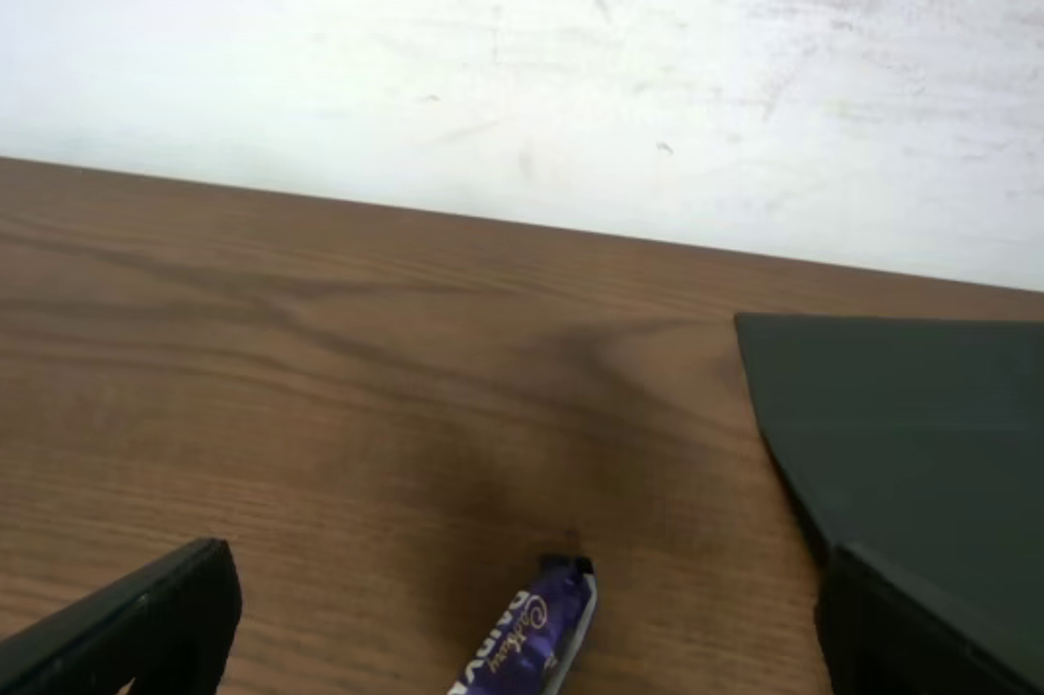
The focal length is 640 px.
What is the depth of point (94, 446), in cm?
31.9
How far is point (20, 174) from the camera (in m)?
0.445
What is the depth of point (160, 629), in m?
0.077
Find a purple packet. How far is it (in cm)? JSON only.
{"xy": [516, 670], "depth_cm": 24.0}
